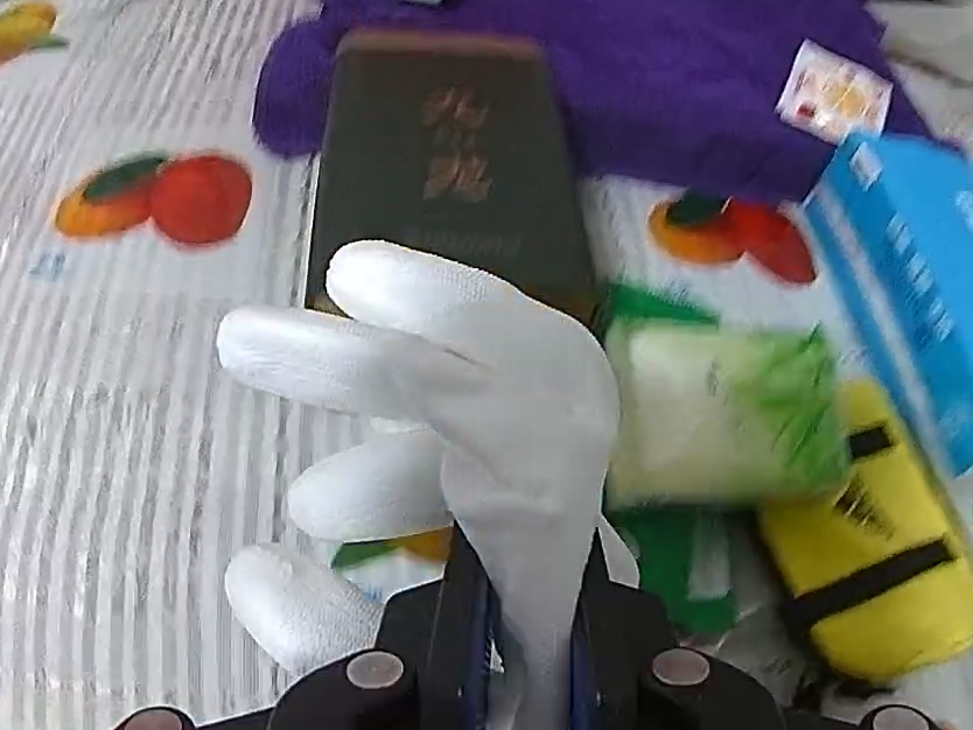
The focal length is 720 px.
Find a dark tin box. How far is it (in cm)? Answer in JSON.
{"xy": [446, 169], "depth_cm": 19.9}
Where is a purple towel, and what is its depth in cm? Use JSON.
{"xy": [627, 41], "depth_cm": 37.4}
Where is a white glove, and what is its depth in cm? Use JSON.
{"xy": [463, 356], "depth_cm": 11.0}
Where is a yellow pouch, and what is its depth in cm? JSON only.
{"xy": [872, 566], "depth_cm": 19.4}
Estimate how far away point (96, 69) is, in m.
0.287
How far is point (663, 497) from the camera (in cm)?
19.4
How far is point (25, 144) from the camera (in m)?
0.254
